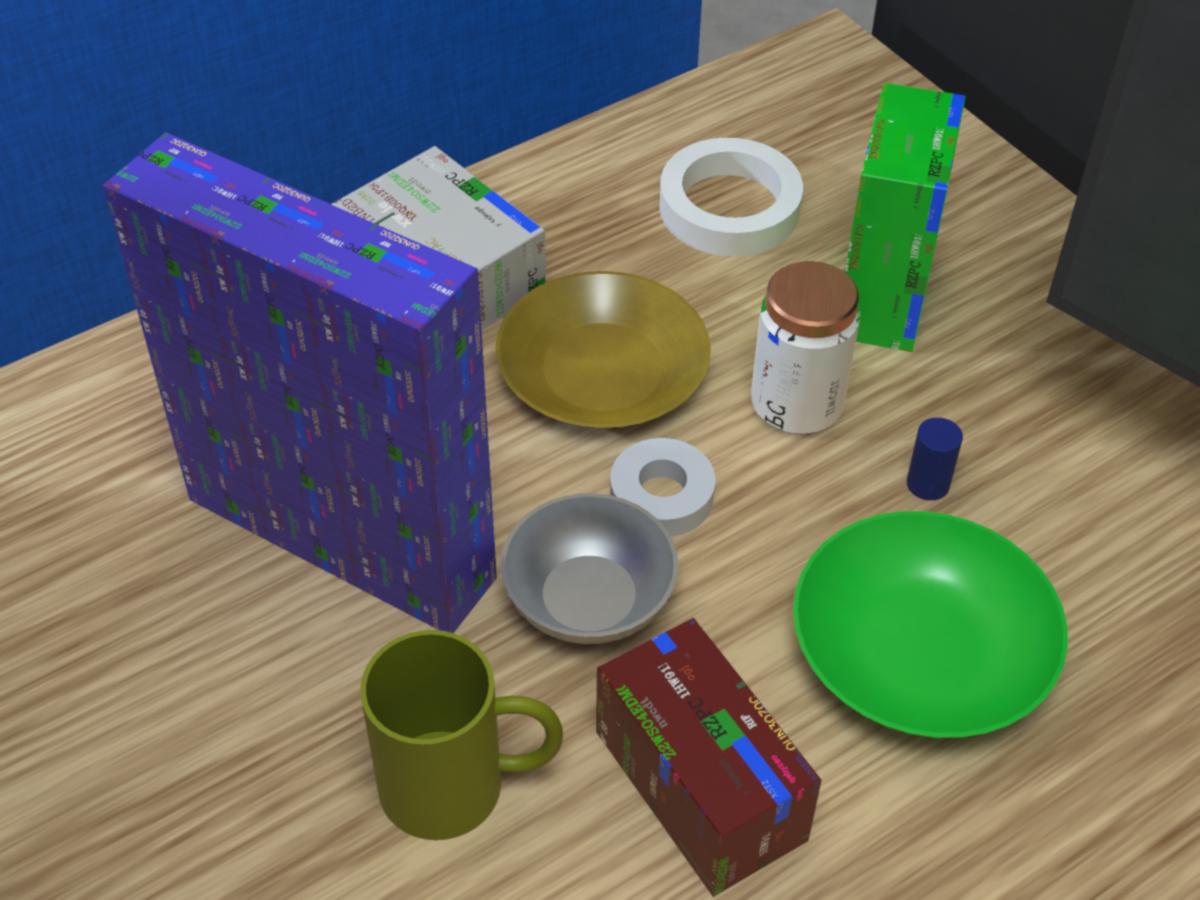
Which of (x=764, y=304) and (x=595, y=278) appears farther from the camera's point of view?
(x=595, y=278)

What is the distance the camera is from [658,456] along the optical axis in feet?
3.787

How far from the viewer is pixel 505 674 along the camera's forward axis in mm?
1066

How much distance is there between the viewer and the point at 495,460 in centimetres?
117.5

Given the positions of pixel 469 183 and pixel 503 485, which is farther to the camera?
pixel 469 183

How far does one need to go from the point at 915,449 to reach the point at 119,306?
754 millimetres

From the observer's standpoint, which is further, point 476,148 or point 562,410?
point 476,148

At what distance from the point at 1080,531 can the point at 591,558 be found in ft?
1.061

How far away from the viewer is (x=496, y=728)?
962 millimetres

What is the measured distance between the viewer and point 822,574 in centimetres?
108.8

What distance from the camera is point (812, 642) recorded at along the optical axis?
105.7cm

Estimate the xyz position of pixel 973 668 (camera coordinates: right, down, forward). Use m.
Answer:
(0.230, 0.135, 1.067)

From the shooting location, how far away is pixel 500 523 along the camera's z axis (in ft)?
3.743

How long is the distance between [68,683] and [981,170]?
790mm

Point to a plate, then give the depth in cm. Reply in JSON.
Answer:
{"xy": [603, 349], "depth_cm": 123.7}

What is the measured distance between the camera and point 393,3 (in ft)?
4.869

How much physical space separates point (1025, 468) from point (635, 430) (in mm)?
266

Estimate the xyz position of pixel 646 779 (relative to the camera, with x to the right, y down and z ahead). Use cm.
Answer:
(2.7, 18.8, 99.0)
